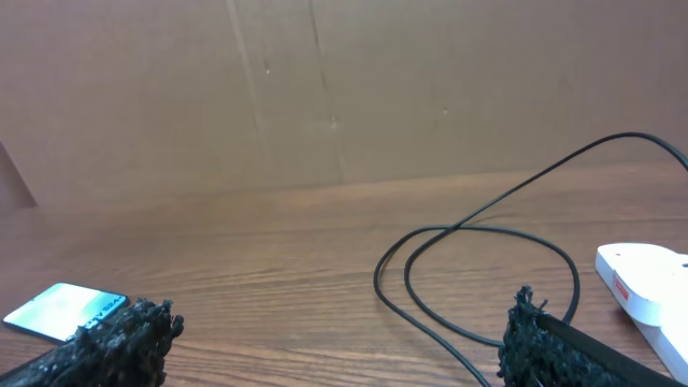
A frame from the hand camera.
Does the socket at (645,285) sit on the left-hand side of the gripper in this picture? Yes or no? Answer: No
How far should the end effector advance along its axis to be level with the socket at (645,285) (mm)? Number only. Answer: 137
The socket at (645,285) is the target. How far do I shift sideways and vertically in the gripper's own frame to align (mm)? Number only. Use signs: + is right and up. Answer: (227, -100)
